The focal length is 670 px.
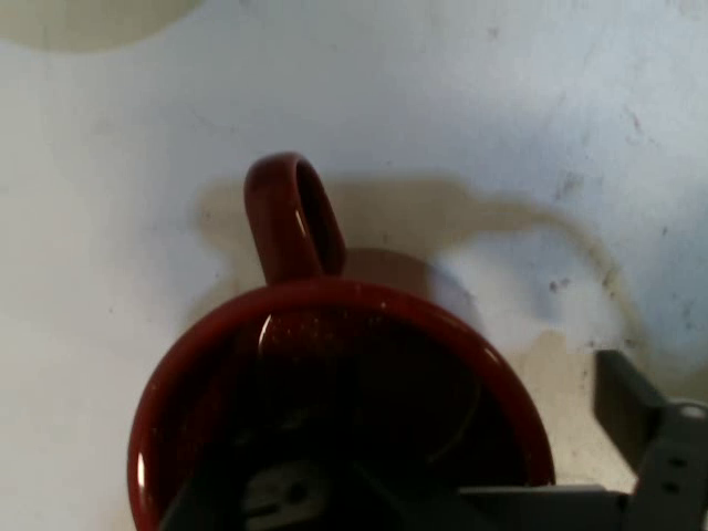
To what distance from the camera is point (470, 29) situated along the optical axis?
8.36 inches

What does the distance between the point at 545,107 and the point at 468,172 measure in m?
0.031

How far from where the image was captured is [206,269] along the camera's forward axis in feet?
0.782

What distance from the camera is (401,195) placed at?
0.225 meters

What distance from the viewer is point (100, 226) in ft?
0.787

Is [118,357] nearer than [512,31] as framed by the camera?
No

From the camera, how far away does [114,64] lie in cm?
22.9

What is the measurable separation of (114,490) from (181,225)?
0.354 feet

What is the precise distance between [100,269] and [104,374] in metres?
0.040

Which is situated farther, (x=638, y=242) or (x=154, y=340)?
(x=154, y=340)

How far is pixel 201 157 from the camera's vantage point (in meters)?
0.231

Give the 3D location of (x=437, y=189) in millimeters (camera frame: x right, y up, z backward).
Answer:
(28, 25, -223)

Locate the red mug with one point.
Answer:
(333,408)

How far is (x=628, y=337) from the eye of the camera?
225 mm

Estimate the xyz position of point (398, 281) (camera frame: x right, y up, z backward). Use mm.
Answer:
(15, -6, -231)

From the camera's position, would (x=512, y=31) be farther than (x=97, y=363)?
No

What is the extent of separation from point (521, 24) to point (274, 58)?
79 millimetres

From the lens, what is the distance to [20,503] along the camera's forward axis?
26.5 cm
